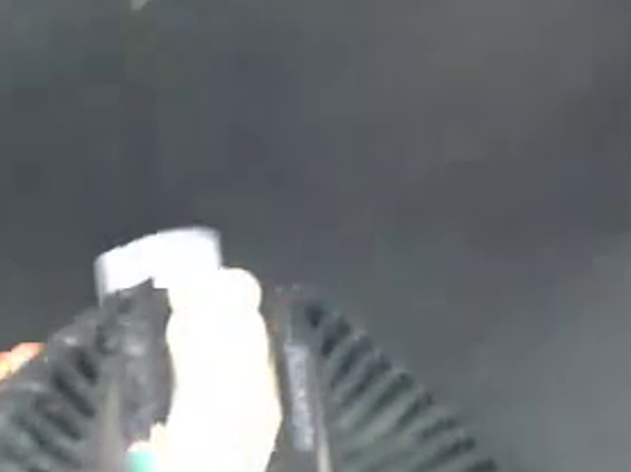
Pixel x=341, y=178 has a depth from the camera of 245 millimeters.
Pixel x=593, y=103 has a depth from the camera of 260 millimeters.
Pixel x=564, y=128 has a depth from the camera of 259 millimeters.
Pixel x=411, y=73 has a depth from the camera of 245 millimeters.
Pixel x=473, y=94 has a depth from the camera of 250 millimeters.
